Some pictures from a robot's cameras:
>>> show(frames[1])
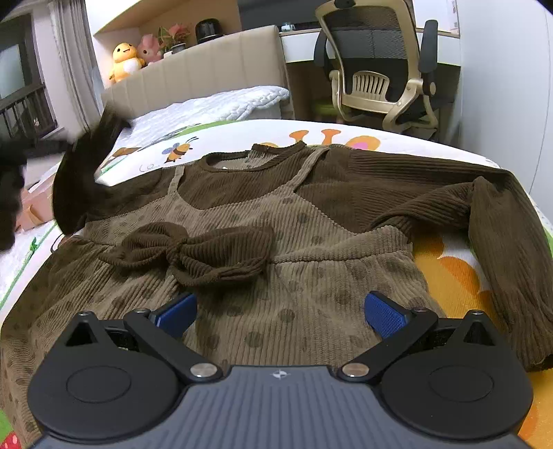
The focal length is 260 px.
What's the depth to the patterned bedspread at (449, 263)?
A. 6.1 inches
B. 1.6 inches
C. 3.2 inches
A.
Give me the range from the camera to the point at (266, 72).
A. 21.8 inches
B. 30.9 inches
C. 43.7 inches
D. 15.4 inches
C.
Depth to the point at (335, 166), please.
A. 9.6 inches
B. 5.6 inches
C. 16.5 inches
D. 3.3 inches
A.
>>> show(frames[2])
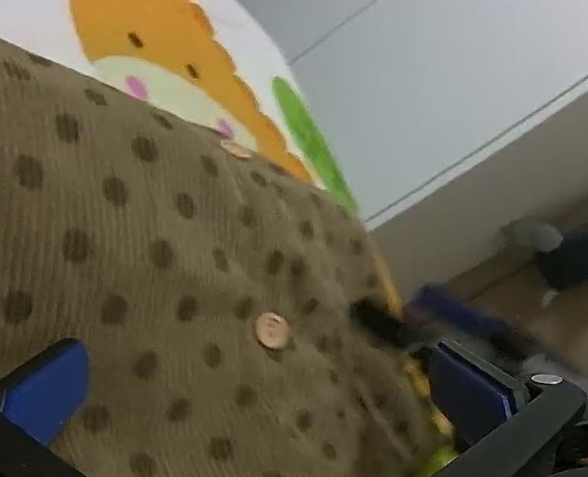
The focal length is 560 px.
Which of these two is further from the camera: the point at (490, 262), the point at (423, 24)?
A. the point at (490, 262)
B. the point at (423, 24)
A.
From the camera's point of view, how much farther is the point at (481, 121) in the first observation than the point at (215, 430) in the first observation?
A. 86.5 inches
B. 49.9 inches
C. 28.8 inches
C.
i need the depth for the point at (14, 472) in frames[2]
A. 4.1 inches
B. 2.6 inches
B.
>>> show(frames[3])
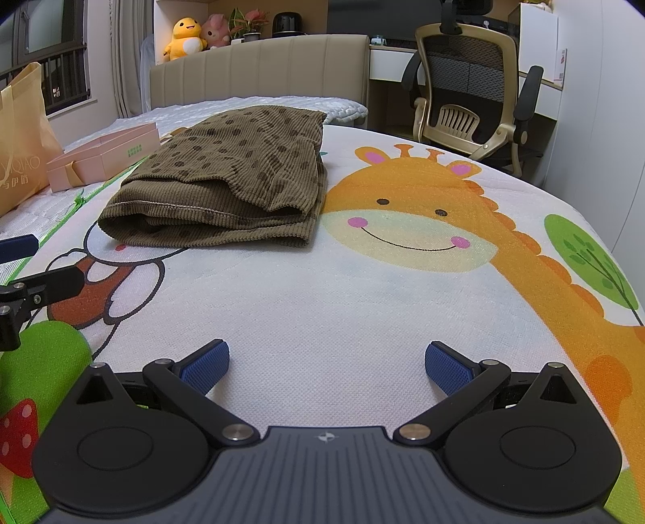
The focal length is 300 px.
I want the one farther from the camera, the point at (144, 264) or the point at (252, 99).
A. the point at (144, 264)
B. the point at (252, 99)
B.
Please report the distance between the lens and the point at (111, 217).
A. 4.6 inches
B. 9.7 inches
B.
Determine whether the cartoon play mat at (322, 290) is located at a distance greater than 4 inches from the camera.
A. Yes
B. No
A.
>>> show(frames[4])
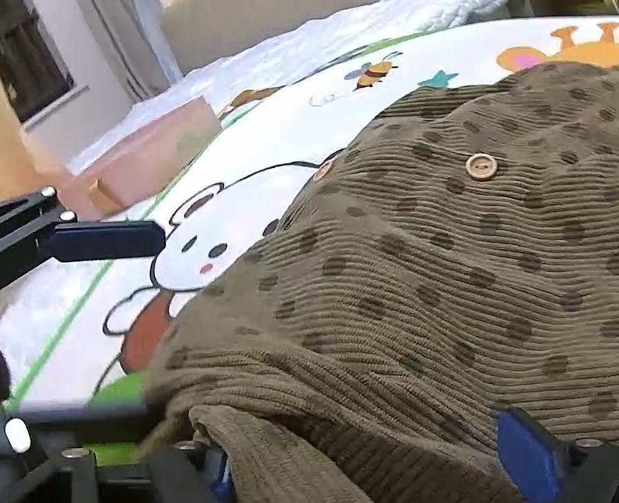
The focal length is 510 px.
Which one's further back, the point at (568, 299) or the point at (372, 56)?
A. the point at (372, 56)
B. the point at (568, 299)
A.
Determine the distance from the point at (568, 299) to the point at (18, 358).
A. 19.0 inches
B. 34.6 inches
A.
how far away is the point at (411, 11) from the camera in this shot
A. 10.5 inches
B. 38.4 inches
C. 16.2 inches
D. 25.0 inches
B.
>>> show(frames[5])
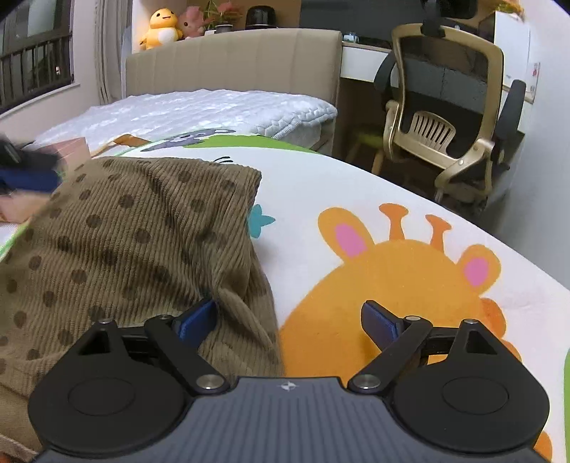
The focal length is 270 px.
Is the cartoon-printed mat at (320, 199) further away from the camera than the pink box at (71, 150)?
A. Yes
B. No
B.
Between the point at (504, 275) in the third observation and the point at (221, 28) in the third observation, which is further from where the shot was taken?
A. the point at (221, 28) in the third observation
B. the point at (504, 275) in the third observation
A.
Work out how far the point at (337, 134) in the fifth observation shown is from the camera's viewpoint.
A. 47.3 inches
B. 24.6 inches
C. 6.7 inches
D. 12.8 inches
A.
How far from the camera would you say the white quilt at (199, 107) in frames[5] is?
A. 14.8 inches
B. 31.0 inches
B.
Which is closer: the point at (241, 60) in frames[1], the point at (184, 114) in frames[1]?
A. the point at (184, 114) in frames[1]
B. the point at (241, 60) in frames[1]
A.
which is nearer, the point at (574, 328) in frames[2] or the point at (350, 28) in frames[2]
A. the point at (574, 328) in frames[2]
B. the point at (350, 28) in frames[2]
B.
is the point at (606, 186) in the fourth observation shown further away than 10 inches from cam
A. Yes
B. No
B.
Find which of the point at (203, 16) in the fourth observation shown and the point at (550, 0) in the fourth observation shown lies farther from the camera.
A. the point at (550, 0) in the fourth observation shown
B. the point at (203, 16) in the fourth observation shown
B.
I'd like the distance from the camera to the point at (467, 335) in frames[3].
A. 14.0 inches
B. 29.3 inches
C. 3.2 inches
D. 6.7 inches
D.
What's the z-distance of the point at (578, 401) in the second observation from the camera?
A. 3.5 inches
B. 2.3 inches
A.
